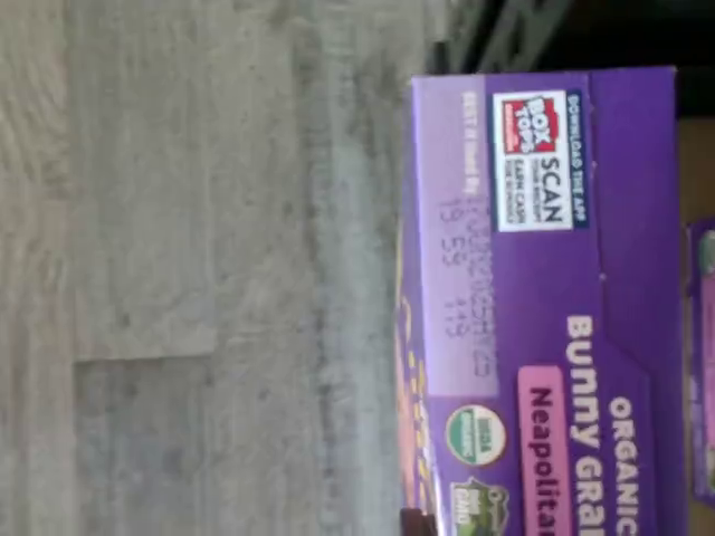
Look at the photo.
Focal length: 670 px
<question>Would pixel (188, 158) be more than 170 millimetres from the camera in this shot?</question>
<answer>yes</answer>
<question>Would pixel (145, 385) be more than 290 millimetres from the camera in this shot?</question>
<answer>yes</answer>
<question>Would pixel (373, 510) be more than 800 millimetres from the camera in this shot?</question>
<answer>no</answer>
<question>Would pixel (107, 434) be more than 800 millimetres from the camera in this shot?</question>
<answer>no</answer>
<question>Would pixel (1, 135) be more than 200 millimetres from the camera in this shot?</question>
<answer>yes</answer>
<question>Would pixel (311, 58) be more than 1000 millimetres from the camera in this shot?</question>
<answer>no</answer>
